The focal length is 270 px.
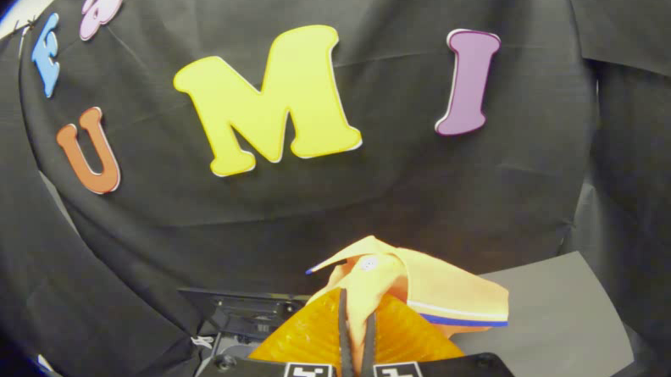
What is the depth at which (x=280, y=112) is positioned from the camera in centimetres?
52.5

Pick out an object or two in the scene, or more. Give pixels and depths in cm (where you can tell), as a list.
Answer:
- yellow-orange garment (429, 283)
- flat grey sheet (556, 329): 21.7 cm
- black cloth wall (318, 211): 68.6 cm
- orange fabric (310, 342): 8.8 cm

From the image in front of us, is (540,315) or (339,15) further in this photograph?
(339,15)

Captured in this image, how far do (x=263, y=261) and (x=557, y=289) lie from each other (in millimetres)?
767

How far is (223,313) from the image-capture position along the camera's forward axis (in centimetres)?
46.4

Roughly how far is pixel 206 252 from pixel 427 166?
72.7 cm

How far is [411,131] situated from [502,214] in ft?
1.341

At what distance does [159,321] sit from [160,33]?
1312 millimetres

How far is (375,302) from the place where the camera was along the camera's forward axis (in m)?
0.116

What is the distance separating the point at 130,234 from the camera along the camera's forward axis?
76.7 cm

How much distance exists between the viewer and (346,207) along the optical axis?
2.236 feet

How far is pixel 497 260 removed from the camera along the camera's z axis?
762mm

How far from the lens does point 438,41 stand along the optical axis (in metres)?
0.444

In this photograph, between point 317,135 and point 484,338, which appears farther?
point 317,135

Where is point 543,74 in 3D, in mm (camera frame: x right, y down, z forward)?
(456, -289, 420)

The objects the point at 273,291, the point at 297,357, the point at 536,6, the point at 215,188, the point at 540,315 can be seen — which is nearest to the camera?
the point at 297,357

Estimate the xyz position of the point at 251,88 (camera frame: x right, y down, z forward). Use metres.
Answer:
(-0.173, -0.226, 0.495)

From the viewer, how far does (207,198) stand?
671mm
